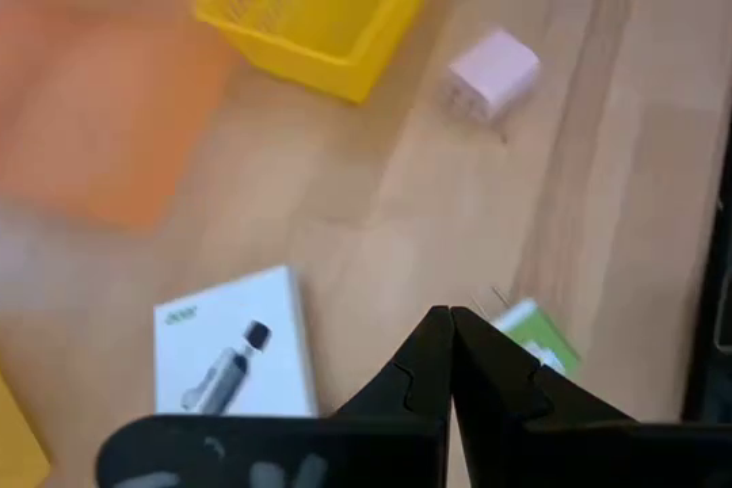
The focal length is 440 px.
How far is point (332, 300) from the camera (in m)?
0.256
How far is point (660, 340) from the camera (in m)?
0.233
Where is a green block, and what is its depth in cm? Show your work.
Location: (537, 336)
Edge pixels: (508, 308), (577, 364)
Size in pixels = √((577 - 508)² + (364 - 308)²) = 89 px
Actual size ≈ 4.0 cm
Distance from the camera = focal length × actual size / size in pixels = 440 × 4.0 / 89 = 19.8 cm
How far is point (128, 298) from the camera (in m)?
0.267
